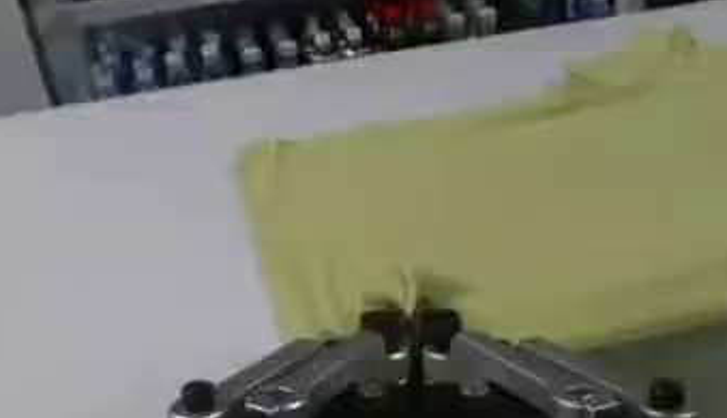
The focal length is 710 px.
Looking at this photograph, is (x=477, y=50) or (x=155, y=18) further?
(x=155, y=18)

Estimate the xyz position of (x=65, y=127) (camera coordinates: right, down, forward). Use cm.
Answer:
(-27.1, -7.4, 63.8)

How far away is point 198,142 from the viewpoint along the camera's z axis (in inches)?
23.00

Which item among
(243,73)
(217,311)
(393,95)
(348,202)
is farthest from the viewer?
(243,73)

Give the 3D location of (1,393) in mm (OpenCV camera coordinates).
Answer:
(-181, 91, 362)

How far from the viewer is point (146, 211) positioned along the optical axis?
0.498m

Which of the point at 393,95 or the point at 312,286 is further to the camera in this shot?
the point at 393,95

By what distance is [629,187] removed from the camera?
0.433m

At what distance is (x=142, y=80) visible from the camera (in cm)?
138.4

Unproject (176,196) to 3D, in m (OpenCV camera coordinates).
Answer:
(-0.134, -0.010, 0.510)

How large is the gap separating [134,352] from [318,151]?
7.93 inches

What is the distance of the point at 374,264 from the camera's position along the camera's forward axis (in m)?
0.400

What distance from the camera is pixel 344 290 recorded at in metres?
0.384

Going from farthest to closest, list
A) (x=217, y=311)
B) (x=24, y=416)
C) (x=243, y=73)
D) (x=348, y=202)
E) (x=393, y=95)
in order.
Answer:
1. (x=243, y=73)
2. (x=393, y=95)
3. (x=348, y=202)
4. (x=217, y=311)
5. (x=24, y=416)

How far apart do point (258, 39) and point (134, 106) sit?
2.865ft

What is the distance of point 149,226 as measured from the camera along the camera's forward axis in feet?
1.577

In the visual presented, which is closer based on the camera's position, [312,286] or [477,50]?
[312,286]

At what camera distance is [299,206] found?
0.461m

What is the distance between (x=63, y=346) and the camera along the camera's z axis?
38.6 cm

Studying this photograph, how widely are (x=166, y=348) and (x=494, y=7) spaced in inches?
52.92

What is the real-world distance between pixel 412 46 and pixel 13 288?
1.131 meters

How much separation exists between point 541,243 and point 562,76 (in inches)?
10.73

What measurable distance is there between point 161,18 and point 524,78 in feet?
3.651
